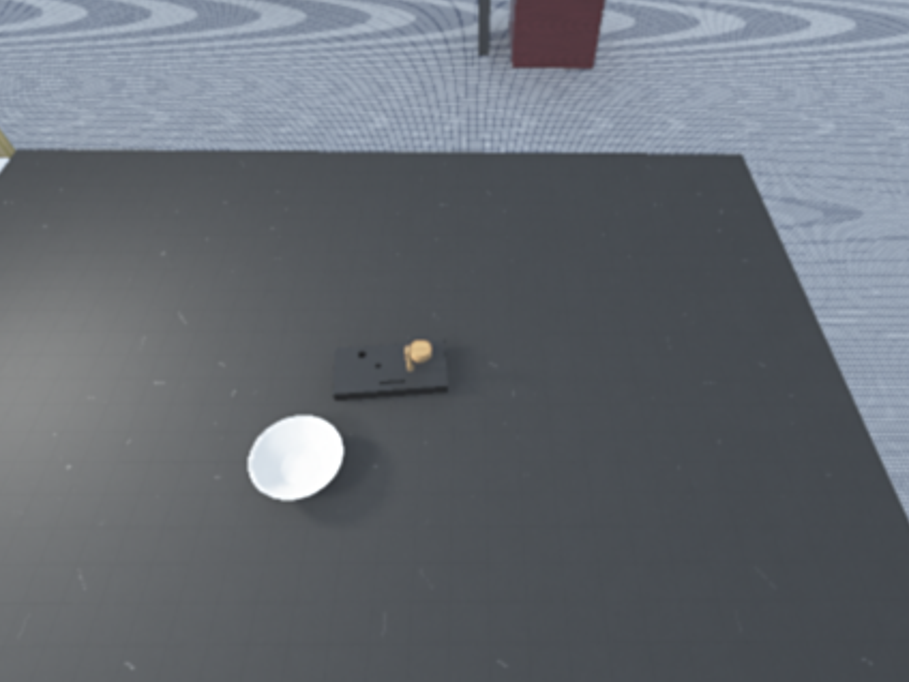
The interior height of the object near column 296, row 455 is 0.027 meters.
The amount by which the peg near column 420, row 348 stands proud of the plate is 0.011 meters.
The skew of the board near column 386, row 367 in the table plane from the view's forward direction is 87 degrees.
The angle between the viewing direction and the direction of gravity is 38 degrees.
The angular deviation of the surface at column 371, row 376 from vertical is 88 degrees.
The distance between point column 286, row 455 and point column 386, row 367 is 0.168 meters.
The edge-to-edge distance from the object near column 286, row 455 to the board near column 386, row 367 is 0.046 meters.
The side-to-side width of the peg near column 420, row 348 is 0.027 meters.
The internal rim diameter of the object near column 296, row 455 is 0.103 meters.
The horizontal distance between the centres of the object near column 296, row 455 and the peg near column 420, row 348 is 0.210 meters.
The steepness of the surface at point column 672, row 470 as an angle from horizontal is 0 degrees.
